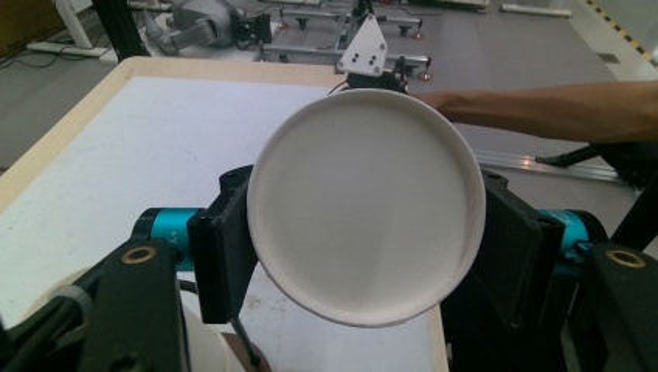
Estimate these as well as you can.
please estimate depth for the surface at x=325, y=19
=> about 231 cm
the depth at the surface at x=2, y=196?
=> about 43 cm
Which of these two is further from the camera: the surface at x=529, y=84, the surface at x=533, y=134?
=> the surface at x=529, y=84
Find out if the surface at x=640, y=19 is farther than 500 cm from the camera
Yes or no?
=> no
How far is the surface at x=2, y=196 away from the surface at x=571, y=65?
=> about 261 cm
Out of the surface at x=398, y=270 and the surface at x=571, y=65, which is closer in?
=> the surface at x=398, y=270
How far is the surface at x=533, y=134 away from the surface at x=325, y=19?
=> about 217 cm
